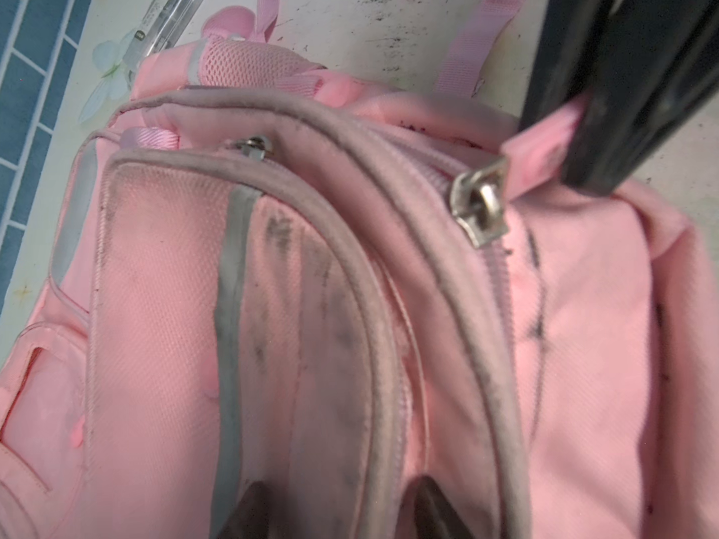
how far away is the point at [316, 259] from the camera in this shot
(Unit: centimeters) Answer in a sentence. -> The point at [316, 259] appears at a camera distance of 7.4 centimeters.
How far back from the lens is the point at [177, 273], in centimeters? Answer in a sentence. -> The point at [177, 273] appears at a camera distance of 11.0 centimeters.
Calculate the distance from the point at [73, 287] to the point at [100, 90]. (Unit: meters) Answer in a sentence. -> The actual distance between the point at [73, 287] and the point at [100, 90] is close to 0.276 meters.
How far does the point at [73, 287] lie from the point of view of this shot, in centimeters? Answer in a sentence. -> The point at [73, 287] has a depth from the camera of 23.7 centimeters.
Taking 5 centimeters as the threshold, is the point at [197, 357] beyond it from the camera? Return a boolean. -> true
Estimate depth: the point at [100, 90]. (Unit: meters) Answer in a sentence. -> The estimated depth of the point at [100, 90] from the camera is 0.395 meters.
